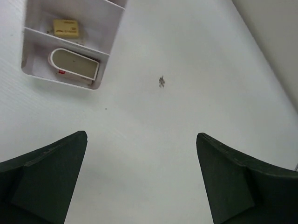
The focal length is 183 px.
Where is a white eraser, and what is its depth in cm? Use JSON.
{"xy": [74, 65], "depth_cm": 24.6}
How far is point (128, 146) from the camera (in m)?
0.349
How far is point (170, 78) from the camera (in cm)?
36.7
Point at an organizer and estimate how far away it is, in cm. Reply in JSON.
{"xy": [93, 23], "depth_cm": 25.7}
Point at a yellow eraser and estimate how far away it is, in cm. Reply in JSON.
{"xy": [65, 27], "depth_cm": 25.1}
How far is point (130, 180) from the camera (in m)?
0.362
